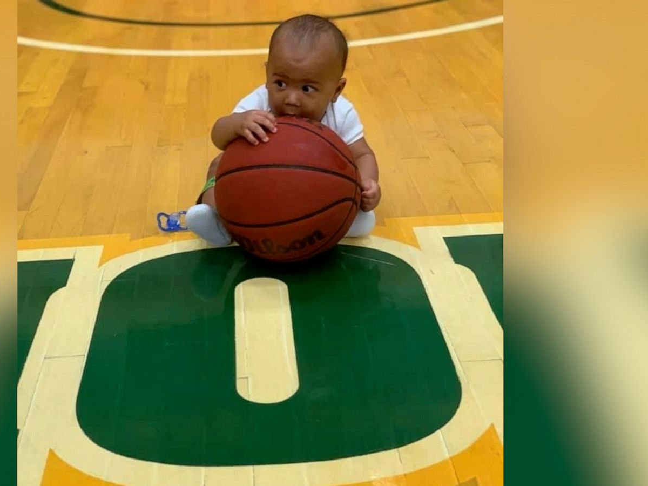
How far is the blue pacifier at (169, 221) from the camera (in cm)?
202.3
